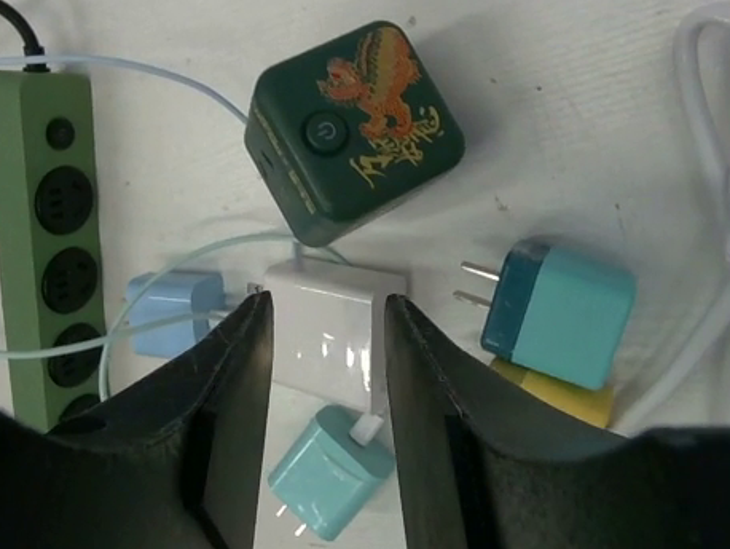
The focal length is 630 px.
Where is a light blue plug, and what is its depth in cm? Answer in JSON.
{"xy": [325, 477], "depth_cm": 27.8}
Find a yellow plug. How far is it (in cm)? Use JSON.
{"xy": [587, 406], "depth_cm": 22.2}
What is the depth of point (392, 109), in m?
0.20
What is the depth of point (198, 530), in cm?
7.0
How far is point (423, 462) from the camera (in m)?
0.09
